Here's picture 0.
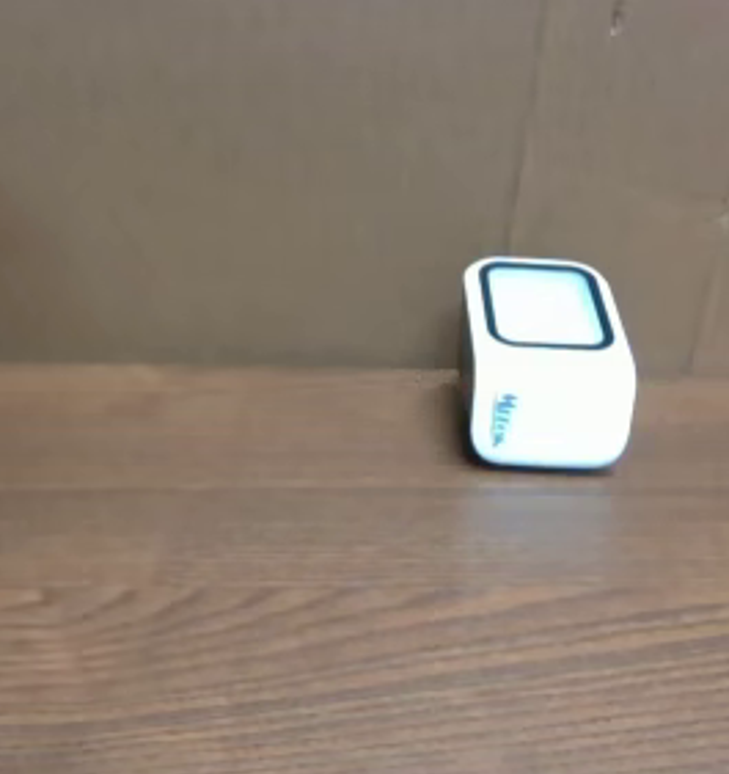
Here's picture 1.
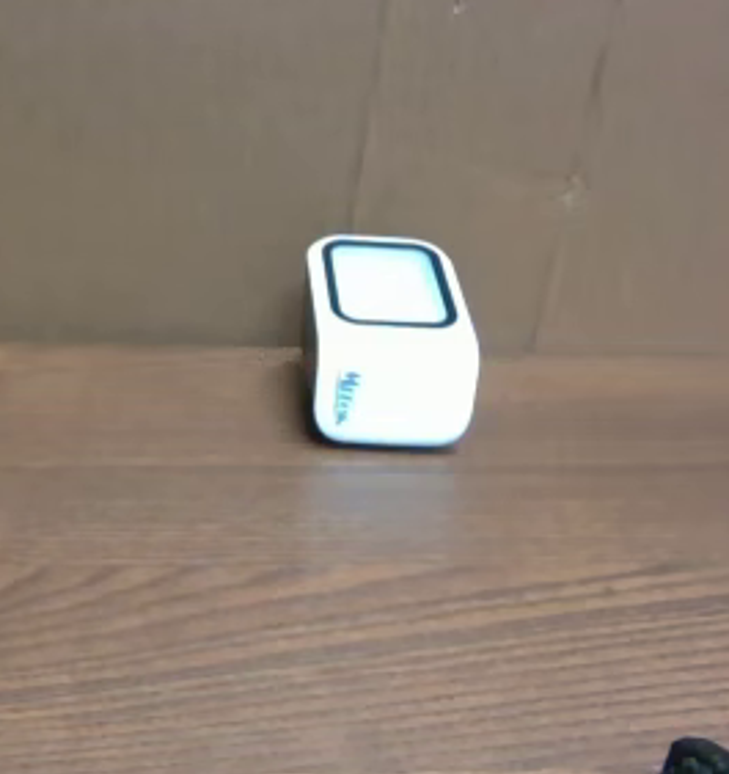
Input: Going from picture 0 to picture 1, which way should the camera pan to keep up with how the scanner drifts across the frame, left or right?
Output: left
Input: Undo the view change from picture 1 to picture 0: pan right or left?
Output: right
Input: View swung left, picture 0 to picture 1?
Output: no
